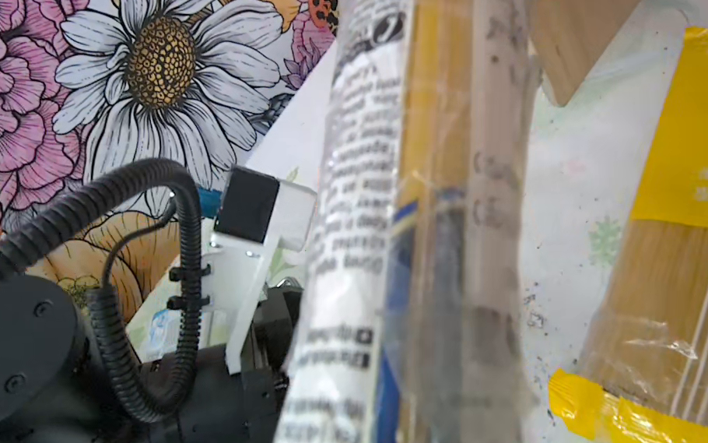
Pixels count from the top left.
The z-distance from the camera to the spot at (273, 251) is 27.3 cm.
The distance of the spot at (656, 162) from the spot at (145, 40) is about 56.2 cm.
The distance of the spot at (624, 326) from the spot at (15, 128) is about 61.0 cm.
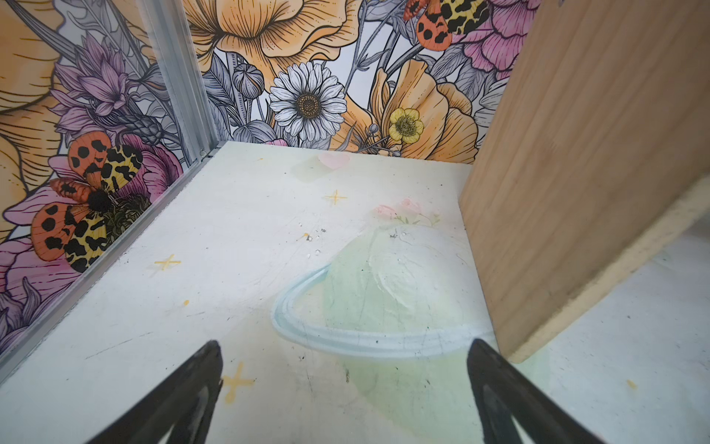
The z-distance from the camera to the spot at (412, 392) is 17.7 cm.
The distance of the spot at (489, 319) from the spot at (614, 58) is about 18.6 cm.
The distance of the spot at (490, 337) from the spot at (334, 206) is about 20.7 cm.
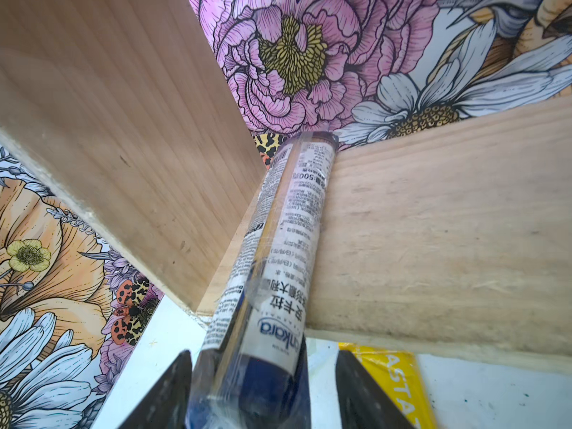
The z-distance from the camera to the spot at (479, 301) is 12.8 cm.
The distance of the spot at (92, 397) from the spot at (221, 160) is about 56.6 cm.
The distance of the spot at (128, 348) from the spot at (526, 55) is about 85.1 cm.
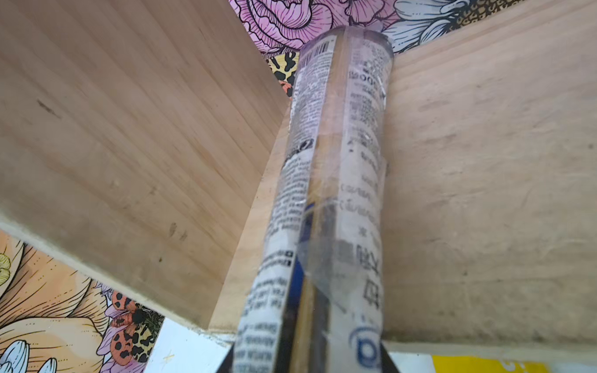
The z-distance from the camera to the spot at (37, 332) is 44.3 cm.
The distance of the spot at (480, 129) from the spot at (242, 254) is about 14.8 cm.
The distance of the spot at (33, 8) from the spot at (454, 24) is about 38.2 cm.
